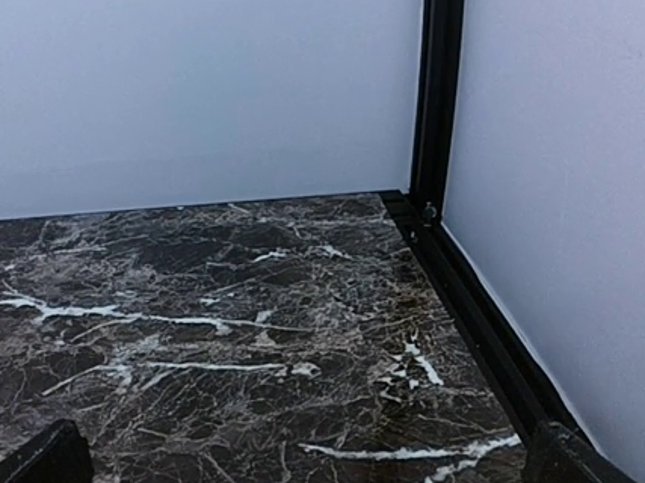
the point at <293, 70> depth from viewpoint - 45.7 centimetres
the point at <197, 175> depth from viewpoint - 49.3 centimetres
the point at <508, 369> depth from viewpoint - 32.3 centimetres
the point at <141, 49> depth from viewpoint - 41.9 centimetres
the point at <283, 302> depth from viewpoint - 35.6 centimetres
